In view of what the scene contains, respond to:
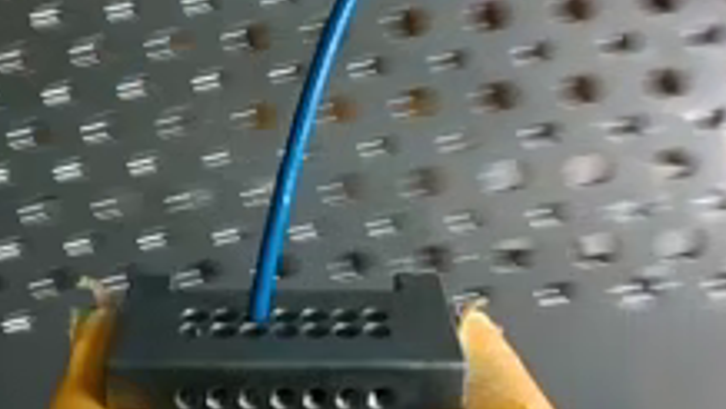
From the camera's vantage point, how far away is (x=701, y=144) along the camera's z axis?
0.252 m

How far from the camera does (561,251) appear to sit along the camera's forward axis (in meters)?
0.255

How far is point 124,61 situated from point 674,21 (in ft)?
0.442

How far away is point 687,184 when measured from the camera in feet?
0.829

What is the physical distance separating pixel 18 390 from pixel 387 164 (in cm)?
11.6

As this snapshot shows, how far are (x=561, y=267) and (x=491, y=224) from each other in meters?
0.020

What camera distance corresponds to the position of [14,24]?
251mm

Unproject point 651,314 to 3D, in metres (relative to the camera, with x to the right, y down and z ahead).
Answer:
(0.071, 0.027, 0.256)

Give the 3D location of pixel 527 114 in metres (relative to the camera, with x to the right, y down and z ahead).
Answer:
(0.040, -0.022, 0.252)

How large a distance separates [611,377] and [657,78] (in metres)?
0.075

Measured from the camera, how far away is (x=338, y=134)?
0.830 ft

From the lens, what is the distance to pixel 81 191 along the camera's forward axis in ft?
0.838

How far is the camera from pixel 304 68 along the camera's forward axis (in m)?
0.251

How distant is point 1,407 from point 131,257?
55mm

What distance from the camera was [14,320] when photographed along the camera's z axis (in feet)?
0.855

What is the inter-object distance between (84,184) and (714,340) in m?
0.163

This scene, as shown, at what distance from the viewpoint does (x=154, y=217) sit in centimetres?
25.6

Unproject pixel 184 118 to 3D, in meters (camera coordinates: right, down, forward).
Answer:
(-0.045, -0.022, 0.253)
